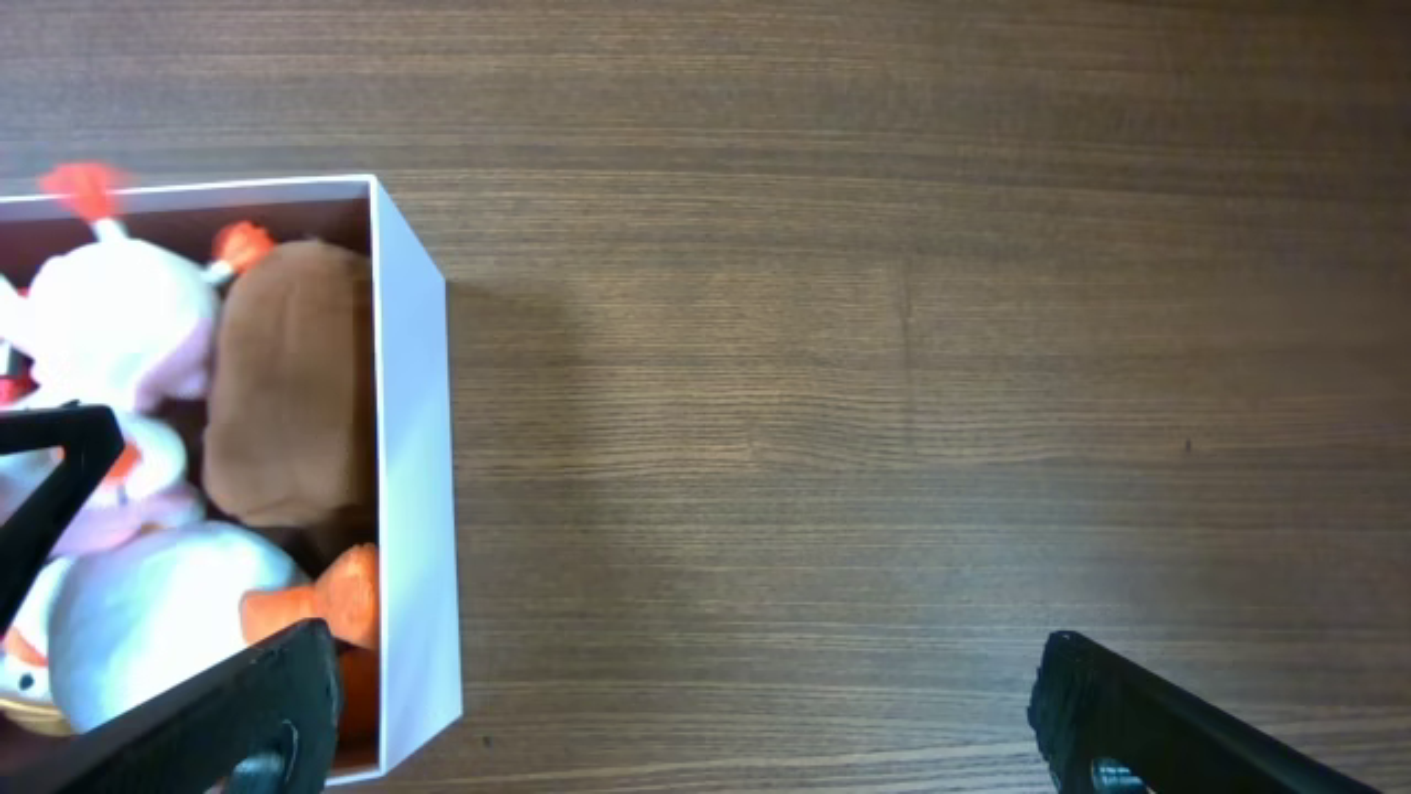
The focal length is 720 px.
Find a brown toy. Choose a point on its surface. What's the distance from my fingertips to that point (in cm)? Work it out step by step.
Where the fingertips would meet: pixel (697, 657), depth ≈ 9.5 cm
Brown toy: pixel (292, 431), depth ≈ 23.2 cm
Forward = object depth - fingertip depth = 23.2 - 9.5 = 13.7 cm
Right of the fingertips ≈ -13.2 cm
Down from the fingertips ≈ -2.3 cm
Distance = sqrt(forward^2 + right^2 + down^2) = sqrt(13.7^2 + (-13.2)^2 + (-2.3)^2) = 19.2 cm
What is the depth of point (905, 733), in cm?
29.8
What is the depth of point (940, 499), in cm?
32.3
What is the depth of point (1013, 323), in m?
0.347
